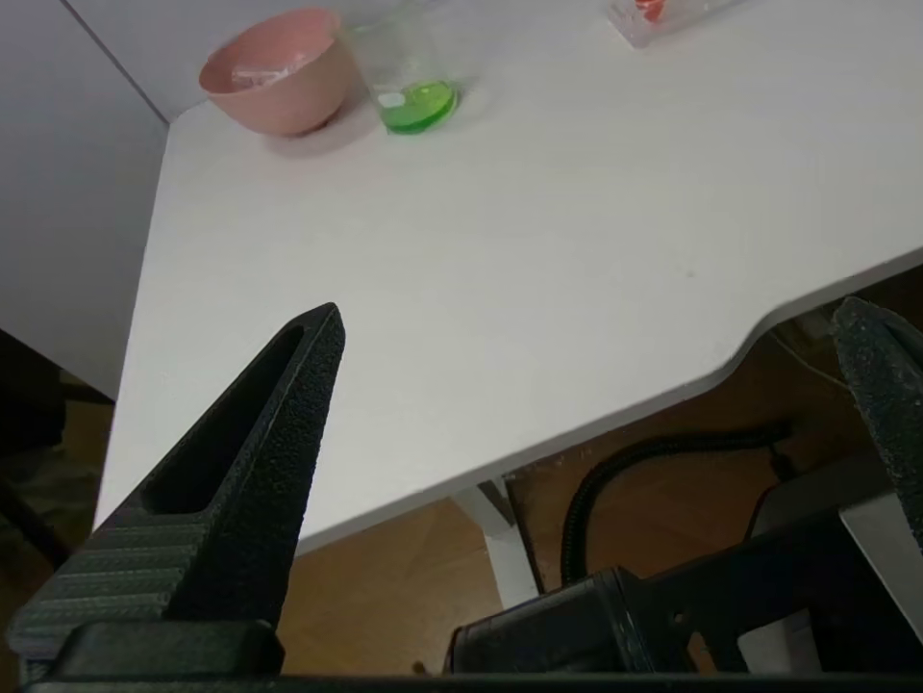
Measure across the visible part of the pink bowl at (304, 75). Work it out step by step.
Physical size ≈ 12.5 cm
Opposite edges: (221, 108), (343, 47)
Size in the image = sqrt((343 - 221)^2 + (108 - 47)^2) = 136 px
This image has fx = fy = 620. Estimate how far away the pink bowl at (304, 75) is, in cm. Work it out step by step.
Distance from the camera = focal length * physical size / size in the image = 620 * 12.5 / 136 = 57.0 cm
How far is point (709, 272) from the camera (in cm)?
39.3
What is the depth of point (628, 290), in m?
0.40
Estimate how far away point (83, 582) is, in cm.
6.6
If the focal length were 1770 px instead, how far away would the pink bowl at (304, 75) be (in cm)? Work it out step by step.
Distance from the camera = focal length * physical size / size in the image = 1770 * 12.5 / 136 = 162.7 cm
